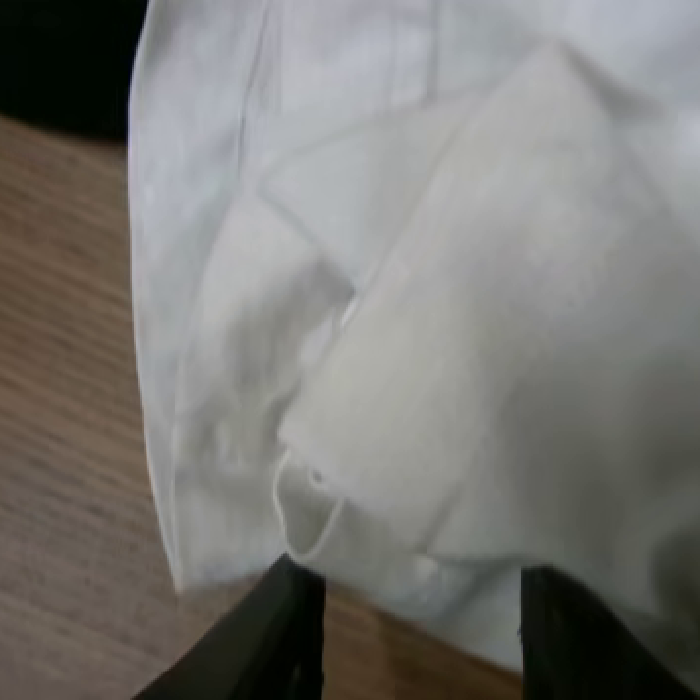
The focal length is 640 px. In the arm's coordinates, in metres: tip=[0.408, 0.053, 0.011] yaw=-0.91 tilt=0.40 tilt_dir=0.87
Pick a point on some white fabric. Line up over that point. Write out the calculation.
White fabric: at (594, 250)
Spot straight below the gripper: (431, 528)
Error right in the picture: about 0.029 m
Error up in the picture: about 0.050 m
Picture right, in the arm's axes = (cos(yaw), sin(yaw)) = (cos(-0.91), sin(-0.91)) = (0.614, -0.790)
Picture up, in the arm's axes = (-sin(yaw), cos(yaw)) = (0.790, 0.614)
Move = error right * picture right + error up * picture up = 0.029 * (0.614, -0.790) + 0.050 * (0.790, 0.614) = (0.057, 0.008) m
New position = tip + move = (0.408, 0.053) + (0.057, 0.008) = (0.465, 0.061) m
Distance to move = sqrt(0.057^2 + 0.008^2) = 0.058 m
Lined up before moving (within 0.02 m)? 0.058 >= 0.02, so no
